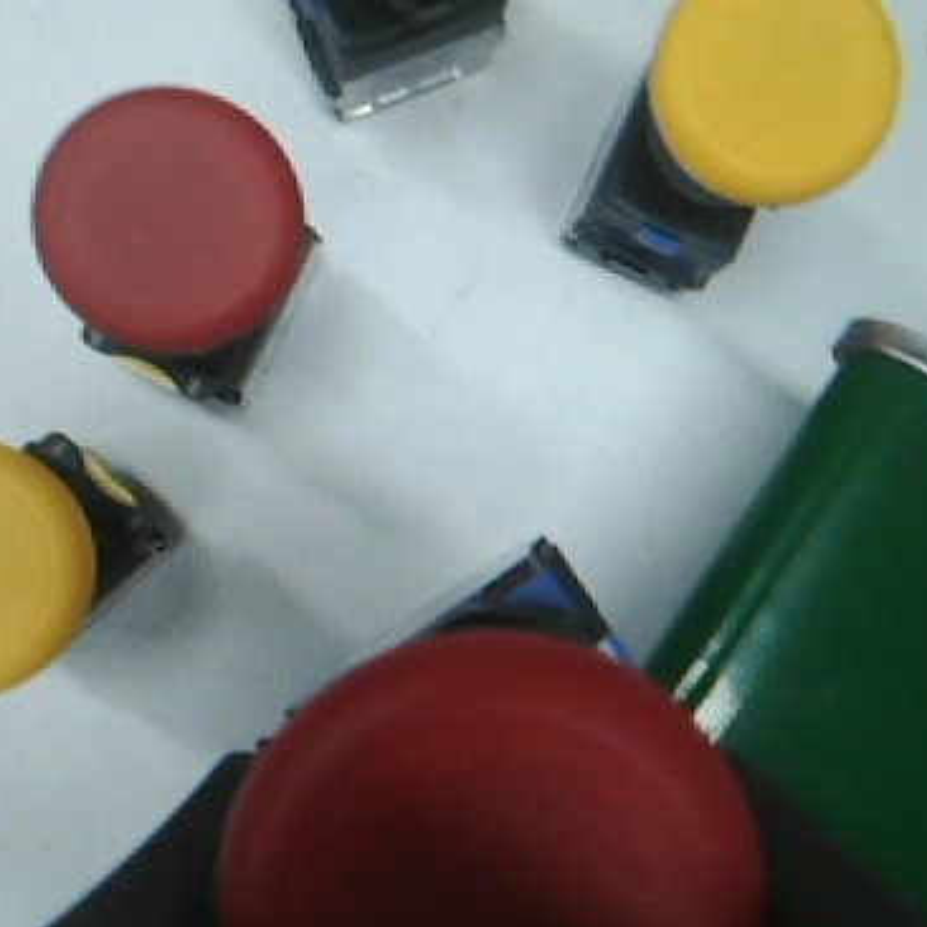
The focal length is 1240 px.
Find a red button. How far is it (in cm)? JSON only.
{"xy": [168, 221], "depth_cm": 17.8}
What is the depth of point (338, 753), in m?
0.092
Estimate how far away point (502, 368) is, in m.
0.259
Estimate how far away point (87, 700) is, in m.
0.253
